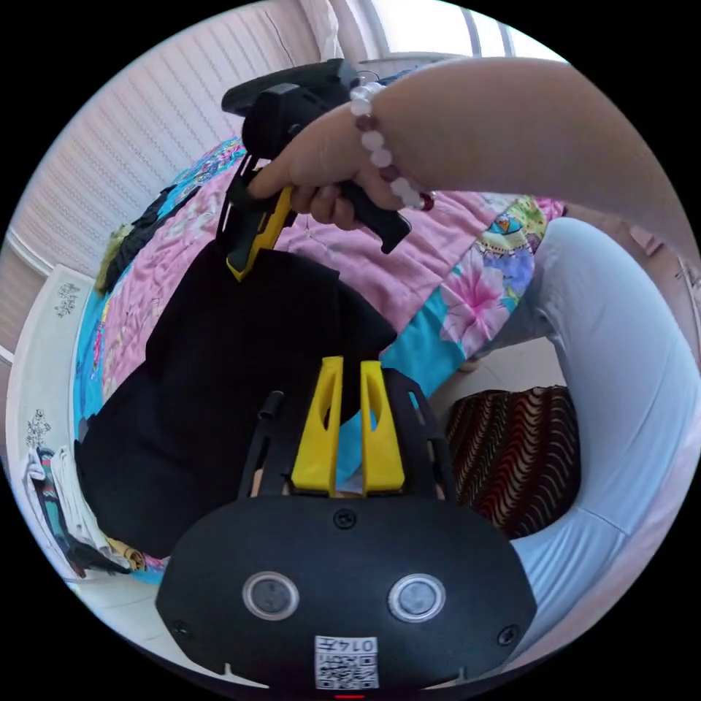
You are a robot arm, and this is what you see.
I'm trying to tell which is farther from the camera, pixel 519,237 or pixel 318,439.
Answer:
Pixel 519,237
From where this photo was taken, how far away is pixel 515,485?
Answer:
0.23m
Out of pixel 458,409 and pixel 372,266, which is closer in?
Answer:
Pixel 372,266
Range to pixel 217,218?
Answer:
0.35m
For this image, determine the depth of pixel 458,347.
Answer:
0.25m
